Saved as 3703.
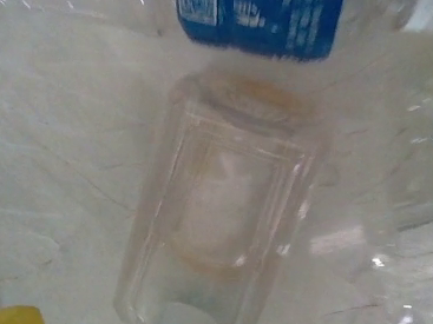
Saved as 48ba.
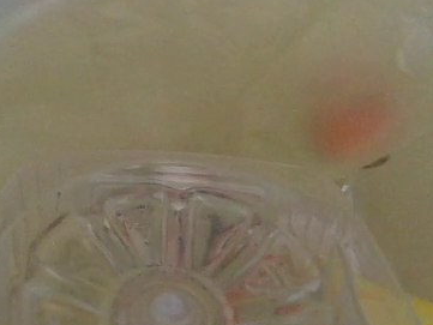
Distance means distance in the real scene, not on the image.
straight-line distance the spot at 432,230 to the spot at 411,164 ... 3 cm
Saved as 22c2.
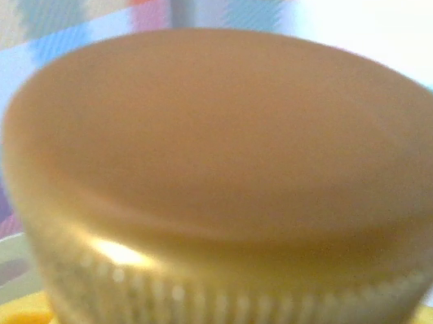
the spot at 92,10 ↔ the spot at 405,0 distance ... 40 cm
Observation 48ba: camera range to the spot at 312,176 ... 18 cm
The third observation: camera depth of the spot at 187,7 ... 54 cm
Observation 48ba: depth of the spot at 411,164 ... 17 cm
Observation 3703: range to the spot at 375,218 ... 20 cm
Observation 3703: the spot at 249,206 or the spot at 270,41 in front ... The spot at 270,41
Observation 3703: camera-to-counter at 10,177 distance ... 23 cm
